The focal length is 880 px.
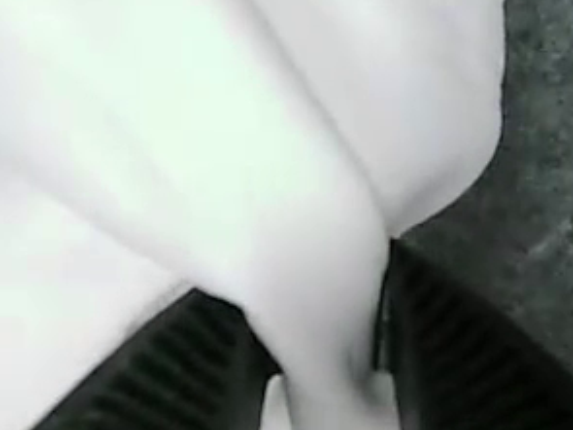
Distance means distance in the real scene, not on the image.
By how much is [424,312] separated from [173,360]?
3.3cm

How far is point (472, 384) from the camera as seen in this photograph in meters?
0.10

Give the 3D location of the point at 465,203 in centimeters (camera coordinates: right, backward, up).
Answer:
(4.1, -20.2, 0.3)

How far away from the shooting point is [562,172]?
0.20m

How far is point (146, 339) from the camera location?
112 millimetres

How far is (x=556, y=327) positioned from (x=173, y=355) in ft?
0.43

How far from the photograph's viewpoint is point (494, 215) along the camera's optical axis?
0.20m

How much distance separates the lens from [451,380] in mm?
105

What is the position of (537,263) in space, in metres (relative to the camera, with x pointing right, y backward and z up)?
(0.059, -0.206, -0.012)

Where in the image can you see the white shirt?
[70, 84]

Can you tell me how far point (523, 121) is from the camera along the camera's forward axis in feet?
0.63

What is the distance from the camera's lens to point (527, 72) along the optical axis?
0.19 metres

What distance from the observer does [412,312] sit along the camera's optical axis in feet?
0.39
